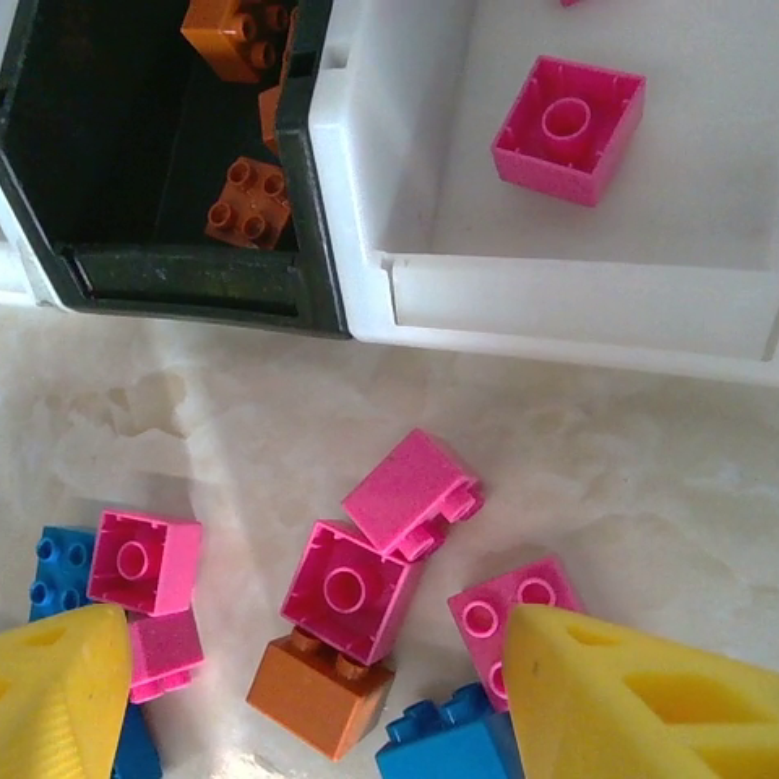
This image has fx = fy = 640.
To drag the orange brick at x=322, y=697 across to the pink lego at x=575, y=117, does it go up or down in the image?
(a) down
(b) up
b
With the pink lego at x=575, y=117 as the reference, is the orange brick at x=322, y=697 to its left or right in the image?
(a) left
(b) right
a
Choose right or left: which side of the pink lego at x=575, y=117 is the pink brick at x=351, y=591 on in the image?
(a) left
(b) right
a
